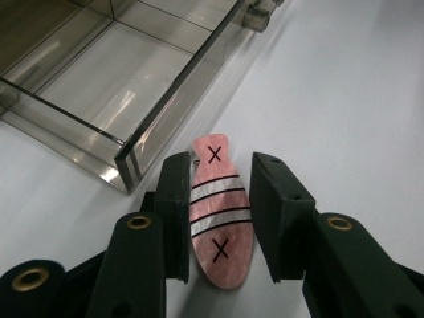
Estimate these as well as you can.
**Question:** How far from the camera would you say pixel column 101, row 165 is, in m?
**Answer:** That's 0.113 meters.

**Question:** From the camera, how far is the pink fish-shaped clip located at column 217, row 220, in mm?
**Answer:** 92 millimeters.

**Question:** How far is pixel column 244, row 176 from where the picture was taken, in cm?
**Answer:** Roughly 10.6 centimeters.

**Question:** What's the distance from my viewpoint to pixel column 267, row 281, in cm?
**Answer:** Approximately 9.9 centimeters.

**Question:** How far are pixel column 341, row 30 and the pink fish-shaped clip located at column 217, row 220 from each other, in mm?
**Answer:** Around 137 millimeters, point to point.

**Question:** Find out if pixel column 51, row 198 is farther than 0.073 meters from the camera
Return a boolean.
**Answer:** True

